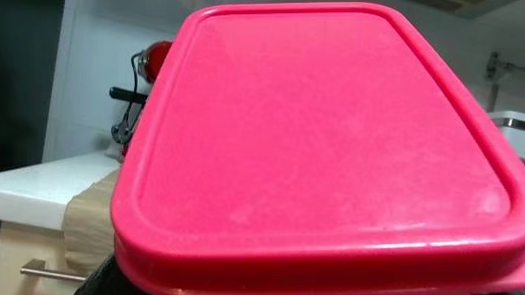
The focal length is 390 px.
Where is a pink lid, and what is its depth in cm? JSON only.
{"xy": [329, 136], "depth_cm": 6.2}
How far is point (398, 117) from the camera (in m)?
0.06
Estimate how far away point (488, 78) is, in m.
1.03
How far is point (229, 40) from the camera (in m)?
0.08
